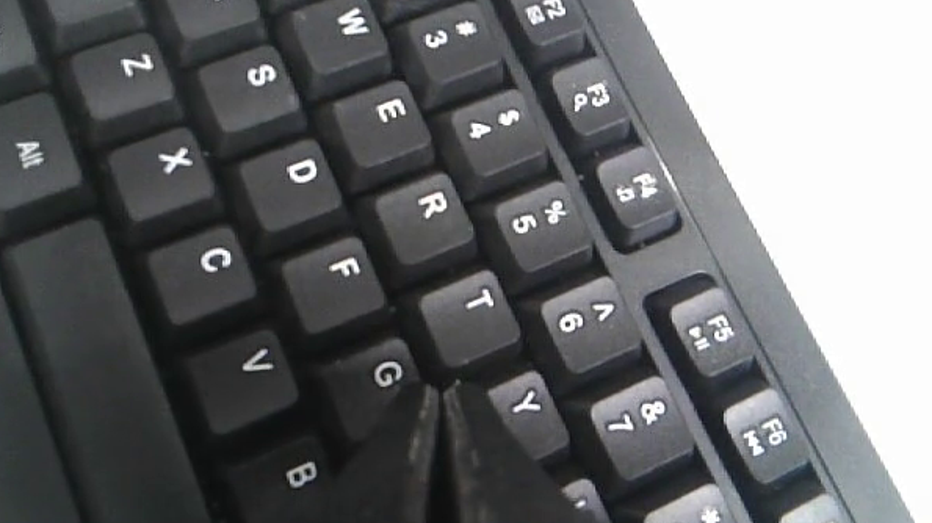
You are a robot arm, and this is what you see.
<question>Tell me how far the end effector's fingertips are from the key at (21, 162). Report lengths in centimetres. Just the number.</question>
<answer>8.6</answer>
<question>I need to line up with the black keyboard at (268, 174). How far sideways? Report lengths in centimetres.</question>
<answer>left: 2.9</answer>
<question>How much farther forward along the approach axis is the black keyboard than the fingertips? Report lengths in centimetres. Just the number.</question>
<answer>2.8</answer>
